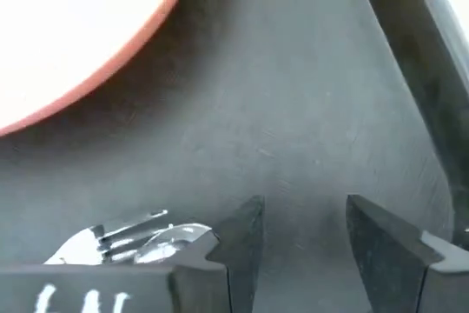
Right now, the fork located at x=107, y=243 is 9 centimeters from the gripper tips.
